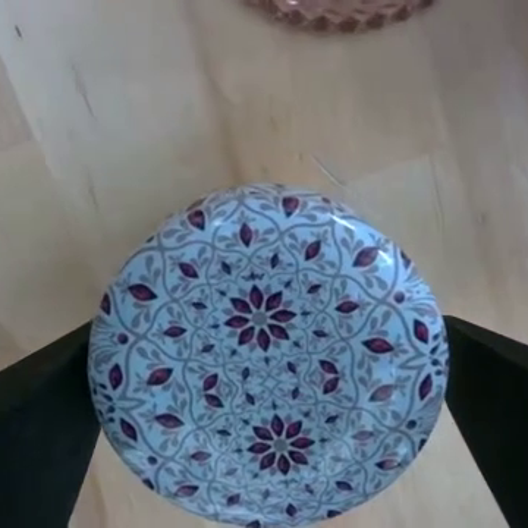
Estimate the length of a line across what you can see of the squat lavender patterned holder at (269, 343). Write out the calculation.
Real size ≈ 6.5 cm
Edges: (144, 243), (392, 482)
Size in pixels = √((392 - 144)² + (482 - 243)²) = 344 px
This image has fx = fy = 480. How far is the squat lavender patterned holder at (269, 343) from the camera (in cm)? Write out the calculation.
Depth = focal length · real size / size in pixels = 480 · 6.5 / 344 = 9.1 cm
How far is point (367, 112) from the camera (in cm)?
11.2
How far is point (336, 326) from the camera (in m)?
0.084
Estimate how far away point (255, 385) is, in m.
0.087
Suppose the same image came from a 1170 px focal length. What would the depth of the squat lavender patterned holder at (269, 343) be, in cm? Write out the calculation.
Depth = focal length · real size / size in pixels = 1170 · 6.5 / 344 = 22.1 cm
